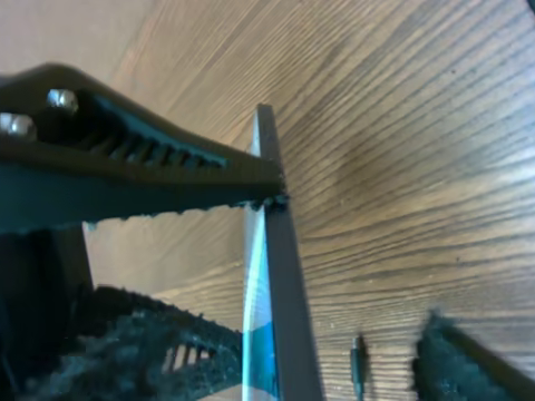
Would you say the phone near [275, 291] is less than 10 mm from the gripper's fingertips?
No.
